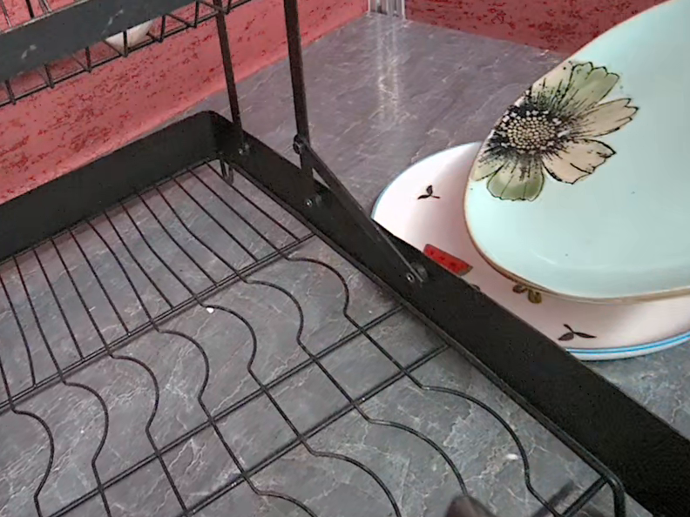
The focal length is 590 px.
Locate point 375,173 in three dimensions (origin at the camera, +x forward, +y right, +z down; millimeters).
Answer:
(549, 21, -71)

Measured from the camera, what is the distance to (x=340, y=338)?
385 millimetres

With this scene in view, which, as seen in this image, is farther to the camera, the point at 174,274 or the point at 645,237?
the point at 174,274

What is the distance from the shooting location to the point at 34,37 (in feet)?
0.664

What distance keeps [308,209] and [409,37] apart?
0.374 m

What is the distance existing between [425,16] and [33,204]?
606 mm

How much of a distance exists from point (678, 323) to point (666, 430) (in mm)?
130

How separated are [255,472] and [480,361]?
5.29 inches

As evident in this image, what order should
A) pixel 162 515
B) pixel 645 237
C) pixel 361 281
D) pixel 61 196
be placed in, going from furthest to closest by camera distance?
pixel 61 196 → pixel 361 281 → pixel 645 237 → pixel 162 515

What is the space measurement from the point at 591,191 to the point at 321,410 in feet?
0.577

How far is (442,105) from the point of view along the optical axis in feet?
2.037

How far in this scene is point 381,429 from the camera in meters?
0.344

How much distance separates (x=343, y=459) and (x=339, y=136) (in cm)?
33.9

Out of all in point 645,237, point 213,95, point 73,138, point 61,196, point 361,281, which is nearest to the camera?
point 645,237

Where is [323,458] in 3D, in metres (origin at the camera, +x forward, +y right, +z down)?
(0.333, -0.015, 0.097)

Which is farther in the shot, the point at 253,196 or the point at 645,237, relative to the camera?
the point at 253,196

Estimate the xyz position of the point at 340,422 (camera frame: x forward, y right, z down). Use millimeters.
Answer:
(346, -7, 83)

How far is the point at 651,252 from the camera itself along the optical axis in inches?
12.47

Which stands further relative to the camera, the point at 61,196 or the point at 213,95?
the point at 213,95

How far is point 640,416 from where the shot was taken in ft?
0.972

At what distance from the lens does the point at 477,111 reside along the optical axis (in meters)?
0.607

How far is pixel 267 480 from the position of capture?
1.058ft

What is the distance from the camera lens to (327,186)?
1.352 ft
